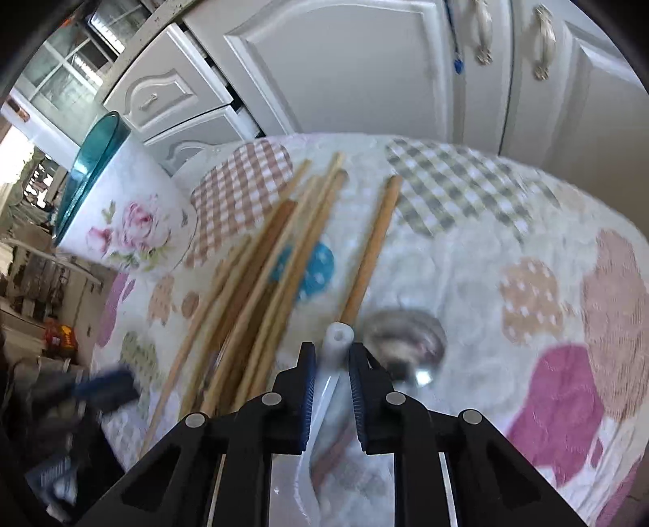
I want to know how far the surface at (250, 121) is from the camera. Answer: I'd say 40.8 centimeters.
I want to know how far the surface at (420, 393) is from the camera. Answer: I'd say 11.1 centimeters.
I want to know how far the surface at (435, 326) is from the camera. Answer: I'd say 12.0 centimeters.
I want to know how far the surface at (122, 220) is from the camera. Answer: I'd say 13.4 centimeters.
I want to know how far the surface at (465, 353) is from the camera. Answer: I'd say 11.0 centimeters.
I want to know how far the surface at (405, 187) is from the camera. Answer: I'd say 15.1 centimeters.
